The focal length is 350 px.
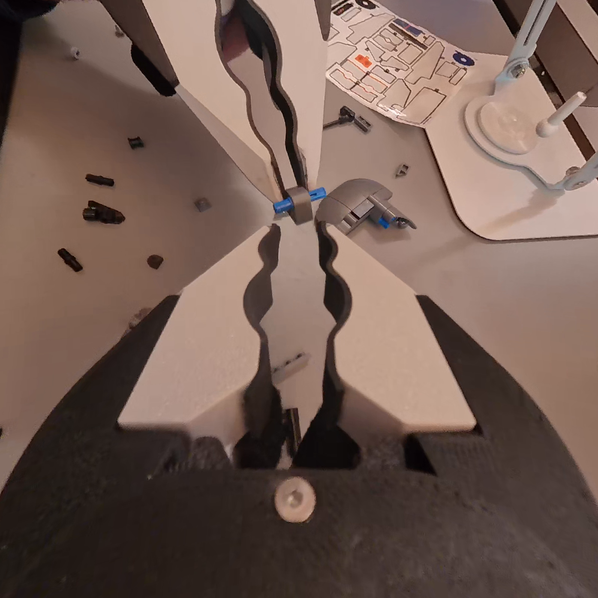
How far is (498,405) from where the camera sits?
0.229ft

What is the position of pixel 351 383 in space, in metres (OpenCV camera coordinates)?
(0.010, 0.017, 0.073)

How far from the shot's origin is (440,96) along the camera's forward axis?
12.03 inches

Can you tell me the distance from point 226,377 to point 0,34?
1.079ft

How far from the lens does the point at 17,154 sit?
21.7 centimetres

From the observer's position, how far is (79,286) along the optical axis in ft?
0.663

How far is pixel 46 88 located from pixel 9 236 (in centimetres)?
12.1

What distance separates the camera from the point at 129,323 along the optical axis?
0.647 ft

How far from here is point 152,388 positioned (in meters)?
0.072

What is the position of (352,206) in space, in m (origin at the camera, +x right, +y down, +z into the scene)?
(0.038, -0.067, 0.241)

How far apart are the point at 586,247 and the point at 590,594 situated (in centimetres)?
33.8

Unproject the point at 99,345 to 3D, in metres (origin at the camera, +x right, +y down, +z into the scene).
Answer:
(-0.111, 0.025, 0.196)

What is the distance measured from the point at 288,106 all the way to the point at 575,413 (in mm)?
271

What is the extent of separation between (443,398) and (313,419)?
0.147 m

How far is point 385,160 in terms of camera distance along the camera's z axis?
282 millimetres

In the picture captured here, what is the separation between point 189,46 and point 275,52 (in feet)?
0.109

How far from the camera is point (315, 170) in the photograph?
0.491 feet

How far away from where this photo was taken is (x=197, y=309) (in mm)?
89
